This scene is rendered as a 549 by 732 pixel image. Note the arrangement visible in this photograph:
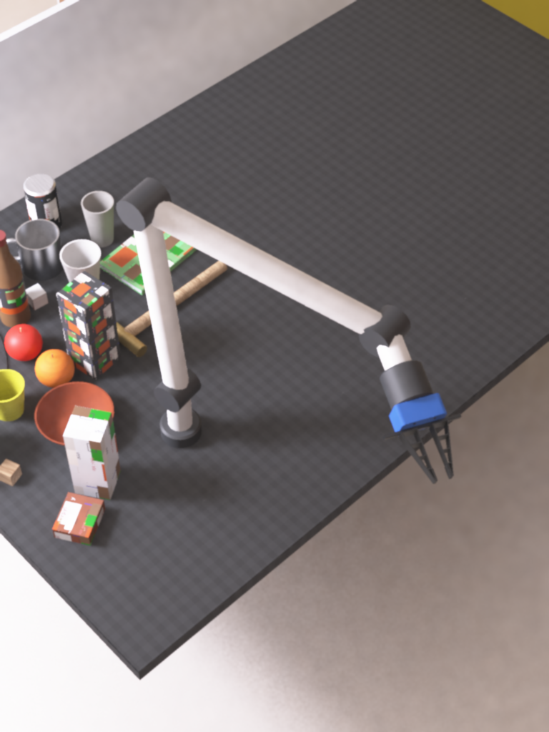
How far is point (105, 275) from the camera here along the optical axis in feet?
8.901

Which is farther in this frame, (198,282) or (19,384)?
(198,282)

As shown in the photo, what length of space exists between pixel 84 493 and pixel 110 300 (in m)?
0.362

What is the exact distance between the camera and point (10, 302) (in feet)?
8.410

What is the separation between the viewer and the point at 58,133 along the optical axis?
3.077 m

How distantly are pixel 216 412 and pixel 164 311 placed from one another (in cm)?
37.0

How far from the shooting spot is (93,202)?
272.9 cm

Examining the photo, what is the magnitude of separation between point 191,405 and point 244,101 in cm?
96.1

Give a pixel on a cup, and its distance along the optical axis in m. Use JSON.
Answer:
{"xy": [81, 259], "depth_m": 2.683}

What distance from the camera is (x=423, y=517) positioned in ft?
10.090

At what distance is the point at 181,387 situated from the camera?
2324mm

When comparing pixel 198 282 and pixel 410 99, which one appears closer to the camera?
pixel 198 282

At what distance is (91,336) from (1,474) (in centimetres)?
30.5

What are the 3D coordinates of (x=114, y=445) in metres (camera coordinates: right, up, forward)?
(-0.285, -0.142, 2.324)

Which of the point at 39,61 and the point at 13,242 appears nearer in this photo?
the point at 13,242

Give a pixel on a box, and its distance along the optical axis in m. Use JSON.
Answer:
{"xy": [89, 324], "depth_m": 2.420}

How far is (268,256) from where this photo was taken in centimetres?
205.1

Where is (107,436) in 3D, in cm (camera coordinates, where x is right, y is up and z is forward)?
(-29.0, -12.2, 226.7)

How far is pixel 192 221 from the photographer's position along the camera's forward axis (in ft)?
6.639
